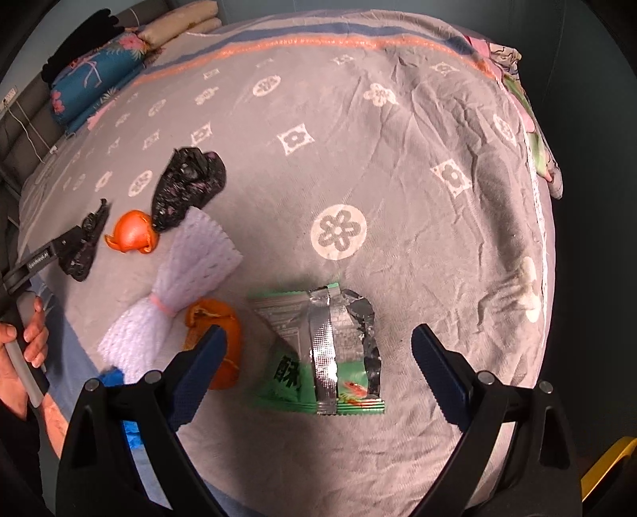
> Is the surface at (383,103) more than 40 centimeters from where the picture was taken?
no
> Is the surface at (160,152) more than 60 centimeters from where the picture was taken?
no
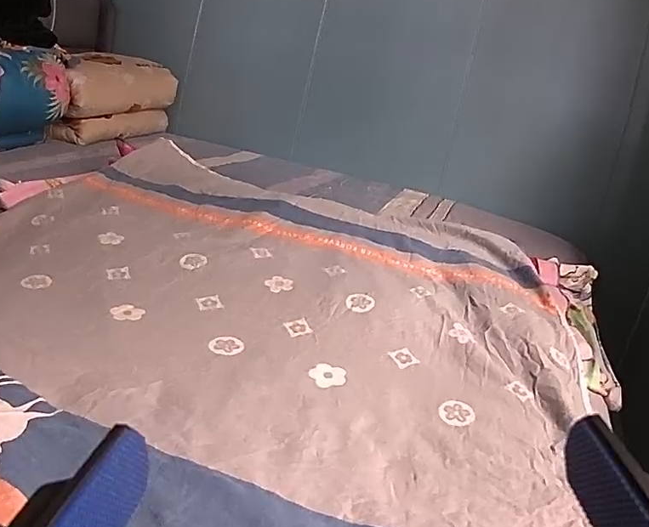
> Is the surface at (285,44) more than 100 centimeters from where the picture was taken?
yes
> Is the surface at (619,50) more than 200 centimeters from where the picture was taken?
no
